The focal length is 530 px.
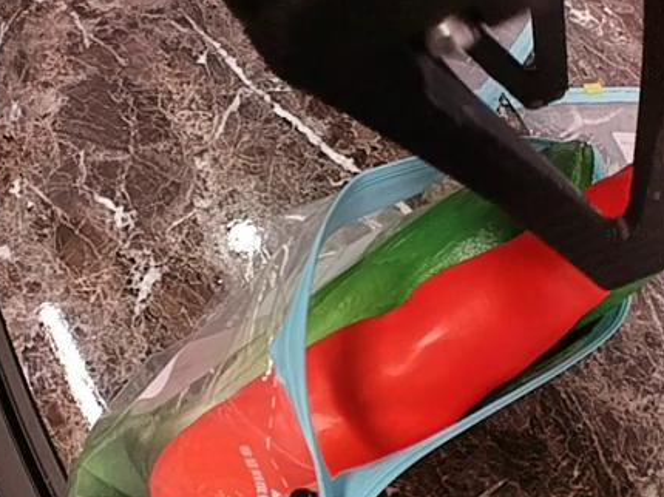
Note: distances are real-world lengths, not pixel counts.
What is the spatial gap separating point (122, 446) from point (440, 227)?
0.117 m

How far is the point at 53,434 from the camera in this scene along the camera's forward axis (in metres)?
0.224

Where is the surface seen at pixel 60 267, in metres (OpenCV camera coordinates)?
(-0.145, 0.011, 0.259)

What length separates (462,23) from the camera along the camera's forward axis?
0.057 m

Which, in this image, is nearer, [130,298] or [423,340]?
[423,340]

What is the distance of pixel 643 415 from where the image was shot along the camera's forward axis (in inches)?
9.70

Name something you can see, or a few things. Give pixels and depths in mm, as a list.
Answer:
- red-orange vegetable [428, 351]: 111 mm
- light-blue zipper [297, 397]: 99 mm

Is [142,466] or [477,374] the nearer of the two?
[477,374]

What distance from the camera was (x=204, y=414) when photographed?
0.125 metres

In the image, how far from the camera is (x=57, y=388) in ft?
0.766

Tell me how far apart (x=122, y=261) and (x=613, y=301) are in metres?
0.230

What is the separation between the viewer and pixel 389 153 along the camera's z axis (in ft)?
0.984

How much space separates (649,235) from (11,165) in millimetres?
324

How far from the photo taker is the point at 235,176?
0.942 feet

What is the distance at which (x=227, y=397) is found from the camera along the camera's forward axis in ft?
0.404

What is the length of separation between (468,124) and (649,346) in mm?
266

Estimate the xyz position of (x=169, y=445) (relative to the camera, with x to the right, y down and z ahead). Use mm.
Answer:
(-43, 52, 130)

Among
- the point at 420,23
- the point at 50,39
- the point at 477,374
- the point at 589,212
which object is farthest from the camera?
the point at 50,39
